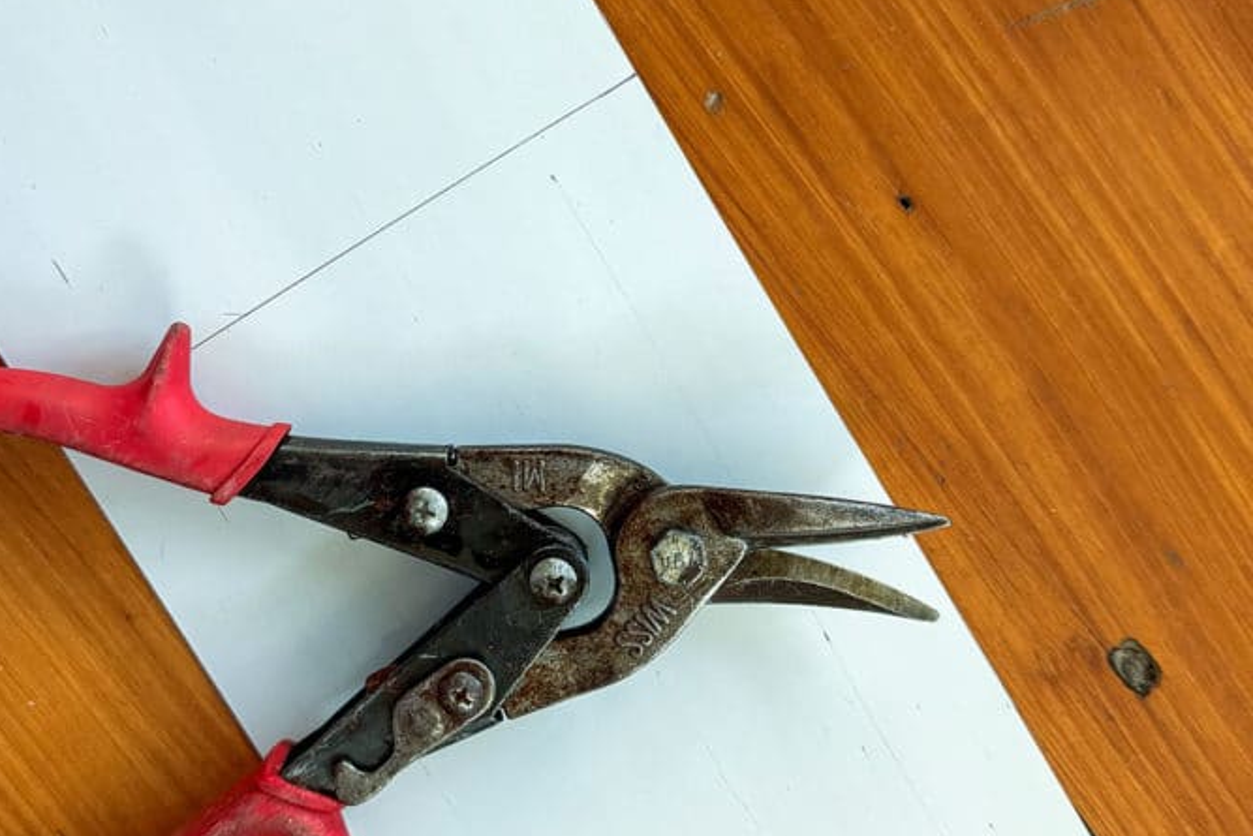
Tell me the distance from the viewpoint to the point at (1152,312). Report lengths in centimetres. 48.8
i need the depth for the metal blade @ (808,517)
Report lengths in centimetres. 44.3
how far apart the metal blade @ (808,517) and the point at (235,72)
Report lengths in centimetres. 16.4
